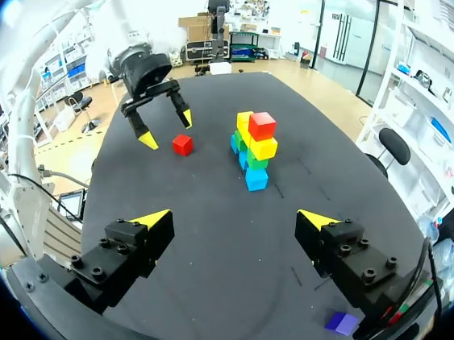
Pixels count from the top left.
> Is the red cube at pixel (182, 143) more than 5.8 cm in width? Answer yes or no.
No.
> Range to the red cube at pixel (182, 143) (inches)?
The camera is 12.9 in from the red cube at pixel (182, 143).
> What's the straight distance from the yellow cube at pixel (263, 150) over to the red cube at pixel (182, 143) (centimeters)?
Looks like 17.0 cm.
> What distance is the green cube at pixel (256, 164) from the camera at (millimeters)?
It's roughly 276 mm from the lens.
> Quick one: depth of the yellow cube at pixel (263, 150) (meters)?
Roughly 0.250 m.
